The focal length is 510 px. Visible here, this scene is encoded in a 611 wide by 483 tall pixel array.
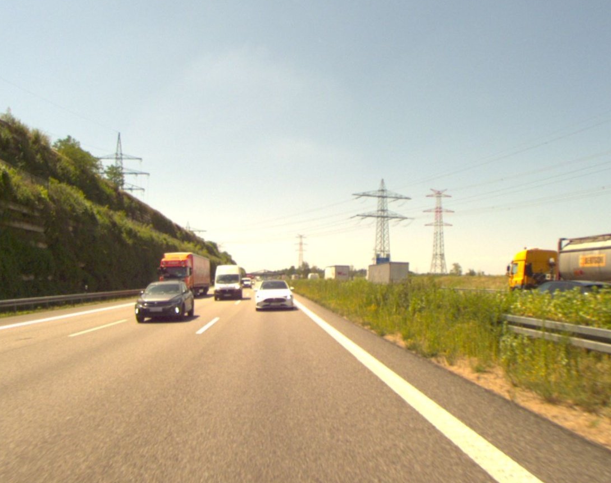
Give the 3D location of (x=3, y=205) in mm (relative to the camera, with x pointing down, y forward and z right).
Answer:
(-2277, 31413, -19434)

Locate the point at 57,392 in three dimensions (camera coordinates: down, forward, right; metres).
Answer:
(2.32, 7.38, -3.84)

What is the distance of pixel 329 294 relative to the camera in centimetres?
2990

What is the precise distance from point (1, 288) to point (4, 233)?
406 cm

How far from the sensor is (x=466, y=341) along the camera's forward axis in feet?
31.4

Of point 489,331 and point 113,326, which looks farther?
point 113,326

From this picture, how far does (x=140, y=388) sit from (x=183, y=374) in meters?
1.26

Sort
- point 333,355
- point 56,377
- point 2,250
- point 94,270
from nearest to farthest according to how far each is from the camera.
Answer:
point 56,377 < point 333,355 < point 2,250 < point 94,270

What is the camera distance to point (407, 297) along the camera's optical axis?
619 inches

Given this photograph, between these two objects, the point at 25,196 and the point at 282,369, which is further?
the point at 25,196

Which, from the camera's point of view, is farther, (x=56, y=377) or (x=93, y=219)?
(x=93, y=219)

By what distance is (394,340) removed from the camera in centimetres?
1319

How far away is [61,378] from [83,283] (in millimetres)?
38554

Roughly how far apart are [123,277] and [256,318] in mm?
39006

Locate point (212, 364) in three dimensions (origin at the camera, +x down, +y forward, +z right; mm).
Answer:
(2423, 9727, -1879)

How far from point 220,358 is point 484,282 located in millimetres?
59312

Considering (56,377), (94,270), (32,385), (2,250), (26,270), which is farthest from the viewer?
(94,270)

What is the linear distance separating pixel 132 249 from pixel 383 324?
5277 centimetres

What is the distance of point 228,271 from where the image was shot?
38907 mm

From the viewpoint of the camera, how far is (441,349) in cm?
1032

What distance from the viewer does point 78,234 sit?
44558mm

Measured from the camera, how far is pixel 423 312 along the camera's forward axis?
46.4ft

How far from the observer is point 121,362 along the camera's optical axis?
10.1 metres
